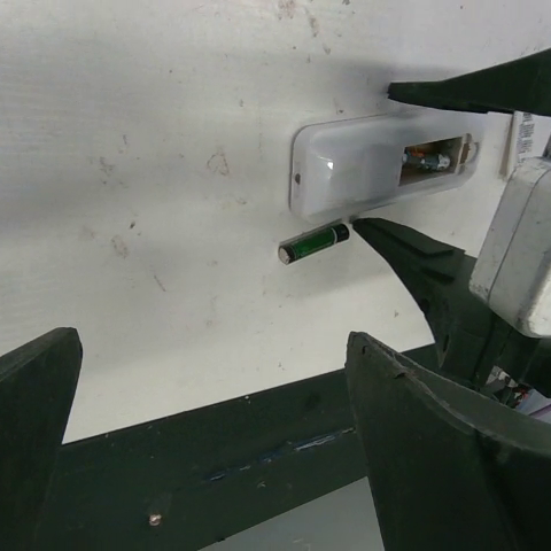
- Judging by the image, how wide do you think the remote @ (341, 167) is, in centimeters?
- 4.7 centimeters
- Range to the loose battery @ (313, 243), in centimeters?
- 27.3 centimeters
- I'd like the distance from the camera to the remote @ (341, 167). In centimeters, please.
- 24.3 centimeters
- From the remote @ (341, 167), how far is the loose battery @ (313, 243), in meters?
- 0.048 meters
